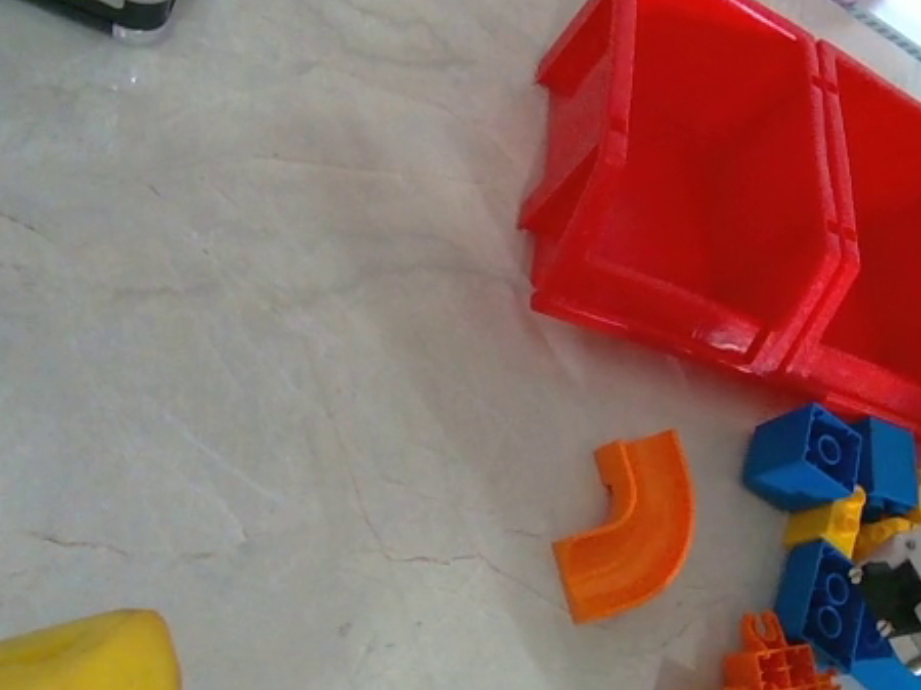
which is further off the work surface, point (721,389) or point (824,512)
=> point (824,512)
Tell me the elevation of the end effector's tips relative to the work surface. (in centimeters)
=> about 19.0 cm
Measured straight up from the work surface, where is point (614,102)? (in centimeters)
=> about 7.9 cm
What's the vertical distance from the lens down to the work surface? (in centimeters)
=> about 27.5 cm
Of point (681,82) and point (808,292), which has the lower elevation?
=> point (681,82)
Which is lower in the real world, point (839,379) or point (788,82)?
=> point (839,379)
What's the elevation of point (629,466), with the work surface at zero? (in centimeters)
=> about 1.5 cm
